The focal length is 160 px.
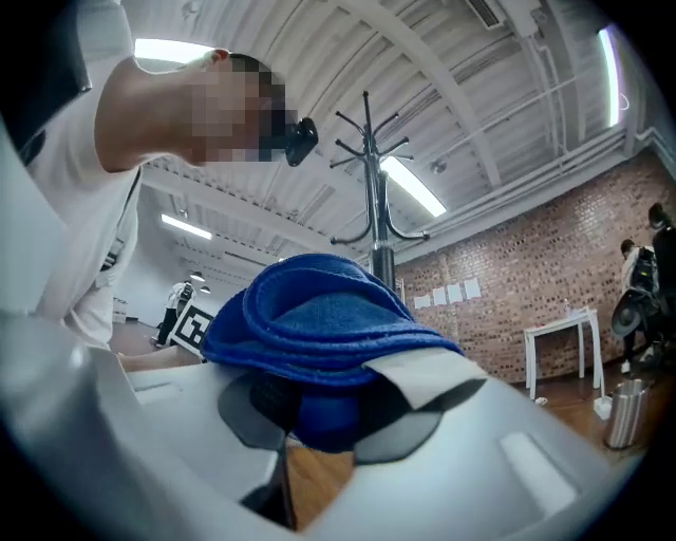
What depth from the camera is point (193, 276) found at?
4182 mm

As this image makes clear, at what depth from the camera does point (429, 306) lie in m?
2.381

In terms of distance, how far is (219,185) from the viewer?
2.237 m

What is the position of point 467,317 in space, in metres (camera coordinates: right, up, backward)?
(1.831, -0.728, -1.829)

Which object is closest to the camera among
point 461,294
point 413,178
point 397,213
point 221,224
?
point 413,178

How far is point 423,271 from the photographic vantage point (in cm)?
268.5

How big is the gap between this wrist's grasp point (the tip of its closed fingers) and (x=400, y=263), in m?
3.323

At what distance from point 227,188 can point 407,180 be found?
281.2cm

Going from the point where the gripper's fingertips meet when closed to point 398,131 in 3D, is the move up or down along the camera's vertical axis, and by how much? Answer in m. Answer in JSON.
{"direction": "up", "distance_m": 1.602}

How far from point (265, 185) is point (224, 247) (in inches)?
105.93

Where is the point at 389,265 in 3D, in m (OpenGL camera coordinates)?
(0.100, 0.000, -0.299)

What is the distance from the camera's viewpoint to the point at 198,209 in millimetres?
2744

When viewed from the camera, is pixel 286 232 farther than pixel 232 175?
Yes

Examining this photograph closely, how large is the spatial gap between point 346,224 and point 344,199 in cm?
64.7

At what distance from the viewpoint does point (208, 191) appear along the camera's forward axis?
222.0 cm

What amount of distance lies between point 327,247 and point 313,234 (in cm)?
44.0

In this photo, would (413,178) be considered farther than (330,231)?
No

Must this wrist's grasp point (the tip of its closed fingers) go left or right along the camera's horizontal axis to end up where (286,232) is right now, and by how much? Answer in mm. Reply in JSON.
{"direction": "left", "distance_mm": 973}

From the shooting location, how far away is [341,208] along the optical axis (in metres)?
2.739

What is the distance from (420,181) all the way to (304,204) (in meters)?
1.909

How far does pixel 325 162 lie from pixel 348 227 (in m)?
1.480

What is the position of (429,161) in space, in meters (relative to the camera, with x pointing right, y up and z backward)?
(1.215, 1.383, -1.717)

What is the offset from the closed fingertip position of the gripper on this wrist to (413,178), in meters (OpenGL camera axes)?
(0.797, 0.964, -1.339)

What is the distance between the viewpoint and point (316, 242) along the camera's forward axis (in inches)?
131.14

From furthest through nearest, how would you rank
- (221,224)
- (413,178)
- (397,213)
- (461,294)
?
(221,224) > (397,213) > (461,294) > (413,178)

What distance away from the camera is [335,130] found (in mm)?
1532

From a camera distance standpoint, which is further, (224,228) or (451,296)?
(224,228)
